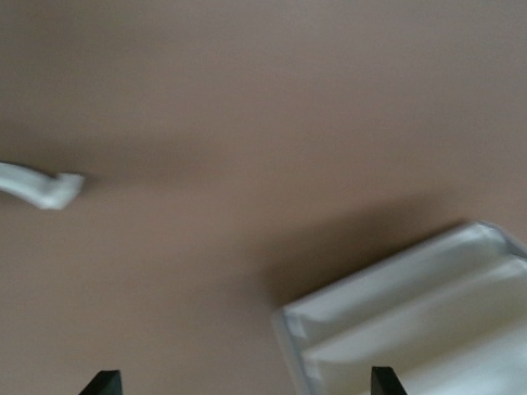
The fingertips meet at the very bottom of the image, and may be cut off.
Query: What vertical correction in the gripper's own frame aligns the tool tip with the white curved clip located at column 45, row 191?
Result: 68 millimetres up
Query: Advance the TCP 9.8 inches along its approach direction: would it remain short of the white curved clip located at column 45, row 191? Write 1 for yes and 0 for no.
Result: 0
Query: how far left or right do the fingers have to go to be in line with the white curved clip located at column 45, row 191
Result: 174 millimetres left
